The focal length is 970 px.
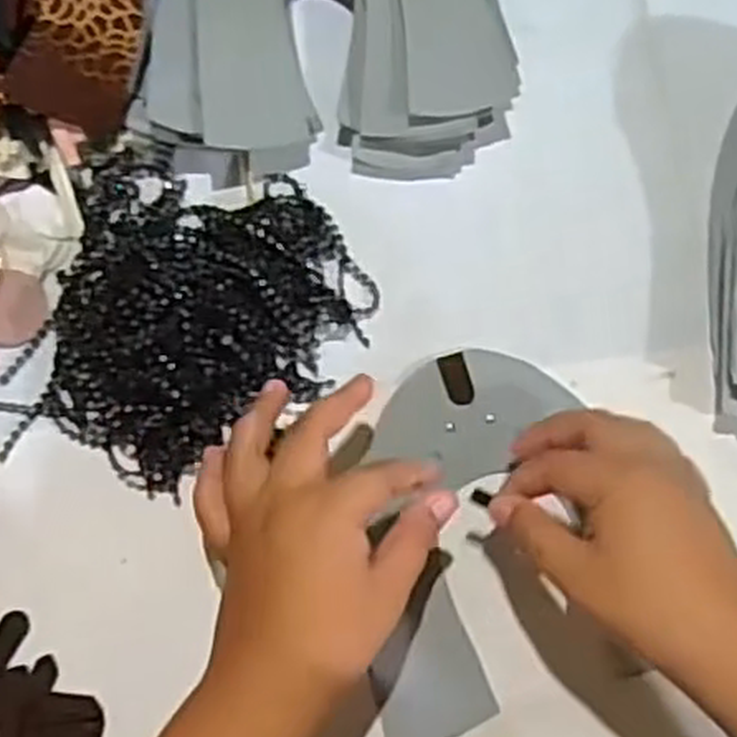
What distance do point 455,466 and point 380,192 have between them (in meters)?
0.144

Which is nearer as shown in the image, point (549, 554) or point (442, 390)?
point (549, 554)

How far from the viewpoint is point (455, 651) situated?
1.423ft

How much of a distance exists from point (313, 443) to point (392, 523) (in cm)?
4.5

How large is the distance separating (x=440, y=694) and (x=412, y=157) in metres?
0.257

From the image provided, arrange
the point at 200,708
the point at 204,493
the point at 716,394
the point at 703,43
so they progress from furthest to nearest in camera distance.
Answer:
the point at 703,43, the point at 716,394, the point at 204,493, the point at 200,708

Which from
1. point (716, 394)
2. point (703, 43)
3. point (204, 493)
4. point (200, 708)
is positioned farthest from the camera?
point (703, 43)

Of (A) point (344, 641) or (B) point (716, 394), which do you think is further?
(B) point (716, 394)

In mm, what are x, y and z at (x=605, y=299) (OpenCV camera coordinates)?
(117, -34, 476)

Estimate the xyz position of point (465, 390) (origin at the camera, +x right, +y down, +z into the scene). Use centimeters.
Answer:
(4.6, 1.1, 46.3)

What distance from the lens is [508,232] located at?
1.592 feet

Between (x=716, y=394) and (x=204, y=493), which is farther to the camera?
(x=716, y=394)

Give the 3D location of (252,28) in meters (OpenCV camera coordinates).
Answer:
(-0.058, -0.169, 0.479)

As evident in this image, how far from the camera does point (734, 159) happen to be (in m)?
0.485

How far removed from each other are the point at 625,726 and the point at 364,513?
0.161 meters

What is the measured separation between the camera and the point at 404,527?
384mm

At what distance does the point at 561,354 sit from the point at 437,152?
11.8 cm

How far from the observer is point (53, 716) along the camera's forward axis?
0.417m

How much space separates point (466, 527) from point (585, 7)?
284 millimetres

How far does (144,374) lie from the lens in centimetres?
43.5

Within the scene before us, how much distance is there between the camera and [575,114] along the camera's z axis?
498mm

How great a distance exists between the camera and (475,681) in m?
0.431

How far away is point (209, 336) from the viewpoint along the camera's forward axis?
17.32 inches
